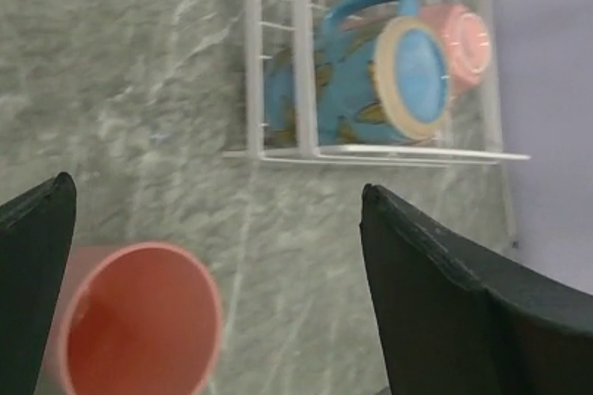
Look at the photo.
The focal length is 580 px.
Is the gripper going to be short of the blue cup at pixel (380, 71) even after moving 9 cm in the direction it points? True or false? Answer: true
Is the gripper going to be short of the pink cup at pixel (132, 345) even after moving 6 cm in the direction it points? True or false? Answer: false
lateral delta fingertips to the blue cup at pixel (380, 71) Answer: right by 3.6 in
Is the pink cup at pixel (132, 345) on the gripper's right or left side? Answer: left
